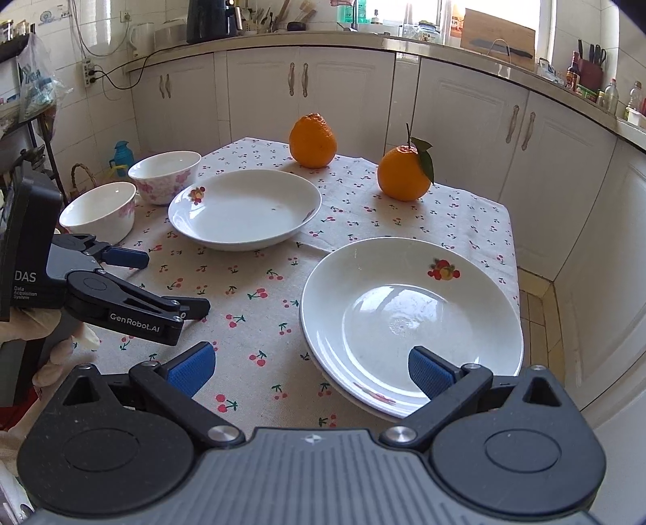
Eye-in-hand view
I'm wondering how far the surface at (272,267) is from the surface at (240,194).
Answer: The 3D distance between the surface at (240,194) and the surface at (272,267) comes to 156mm.
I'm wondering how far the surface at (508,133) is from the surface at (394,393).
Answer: The 3D distance between the surface at (394,393) and the surface at (508,133) comes to 1004mm.
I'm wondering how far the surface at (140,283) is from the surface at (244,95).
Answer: The 3D distance between the surface at (244,95) and the surface at (140,283) comes to 1197mm.
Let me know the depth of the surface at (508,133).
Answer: The estimated depth of the surface at (508,133) from the camera is 769mm.
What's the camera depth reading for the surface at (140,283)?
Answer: The surface at (140,283) appears at a camera distance of 274mm.
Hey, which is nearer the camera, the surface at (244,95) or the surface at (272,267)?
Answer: When the surface at (244,95) and the surface at (272,267) are compared by distance to the camera, the closer is the surface at (272,267).
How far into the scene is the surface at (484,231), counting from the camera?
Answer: The surface at (484,231) lies at roughly 382mm from the camera.
